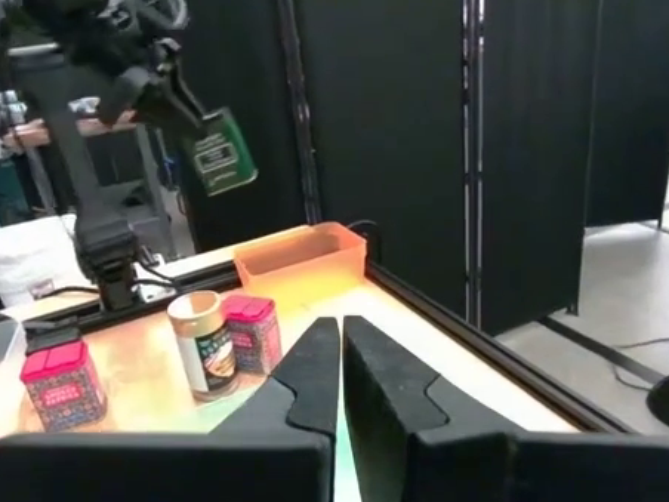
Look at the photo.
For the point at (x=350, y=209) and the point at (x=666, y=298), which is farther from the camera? the point at (x=666, y=298)
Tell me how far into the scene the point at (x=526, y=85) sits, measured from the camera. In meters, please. about 1.57 m
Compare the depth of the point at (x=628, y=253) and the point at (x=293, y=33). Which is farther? the point at (x=628, y=253)
